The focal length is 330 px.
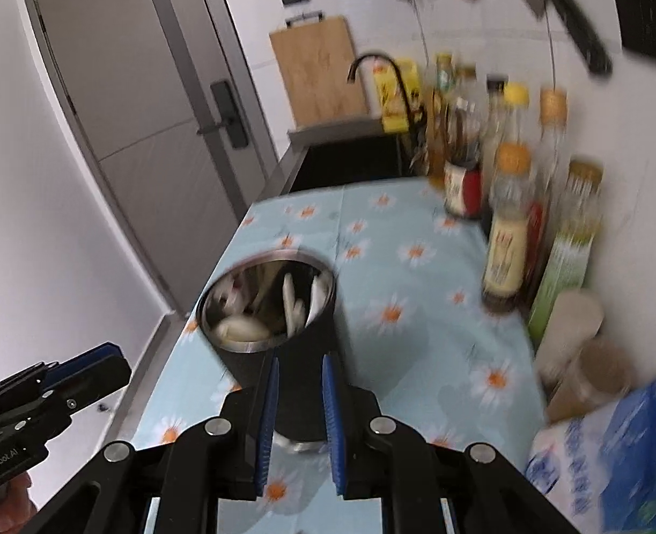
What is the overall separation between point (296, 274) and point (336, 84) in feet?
3.092

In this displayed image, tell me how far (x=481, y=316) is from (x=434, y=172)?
1.197ft

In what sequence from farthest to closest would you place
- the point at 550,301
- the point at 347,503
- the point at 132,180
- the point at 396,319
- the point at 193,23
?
the point at 132,180, the point at 193,23, the point at 396,319, the point at 550,301, the point at 347,503

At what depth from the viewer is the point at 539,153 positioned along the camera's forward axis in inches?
10.40

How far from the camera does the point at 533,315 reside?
1.029 feet

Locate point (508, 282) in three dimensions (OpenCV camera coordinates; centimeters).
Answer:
(20.4, 1.5, 33.2)

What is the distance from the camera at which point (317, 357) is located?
213mm

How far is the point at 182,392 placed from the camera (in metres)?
0.365

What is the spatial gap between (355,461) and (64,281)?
1597mm

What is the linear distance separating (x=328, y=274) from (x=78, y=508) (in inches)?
8.16

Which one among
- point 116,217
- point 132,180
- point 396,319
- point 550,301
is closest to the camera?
point 550,301

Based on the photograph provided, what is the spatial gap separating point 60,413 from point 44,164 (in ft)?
5.090

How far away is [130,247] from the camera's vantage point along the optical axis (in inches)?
60.38

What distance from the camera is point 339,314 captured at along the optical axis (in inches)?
8.84

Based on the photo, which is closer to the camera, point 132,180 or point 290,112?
point 290,112

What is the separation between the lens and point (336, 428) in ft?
0.273

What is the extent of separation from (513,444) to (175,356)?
0.432 m

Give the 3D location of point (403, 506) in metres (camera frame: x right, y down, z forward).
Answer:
(0.016, 0.047, 0.052)

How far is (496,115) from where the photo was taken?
367mm

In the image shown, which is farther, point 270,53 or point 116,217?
point 116,217

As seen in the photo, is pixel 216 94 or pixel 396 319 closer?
pixel 396 319

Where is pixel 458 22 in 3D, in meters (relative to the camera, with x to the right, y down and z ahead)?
(0.279, -0.499, 0.497)

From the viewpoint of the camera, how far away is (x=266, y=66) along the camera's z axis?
3.181 ft
